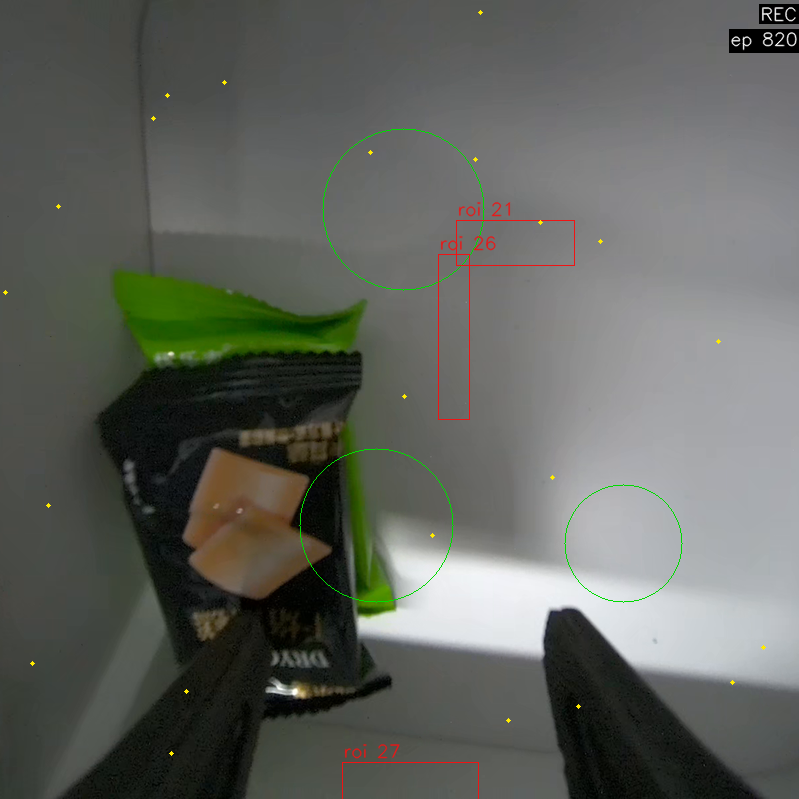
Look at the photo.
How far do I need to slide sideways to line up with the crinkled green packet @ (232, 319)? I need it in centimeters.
left by 3.4
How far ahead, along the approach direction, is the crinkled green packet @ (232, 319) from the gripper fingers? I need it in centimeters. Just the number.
2.9
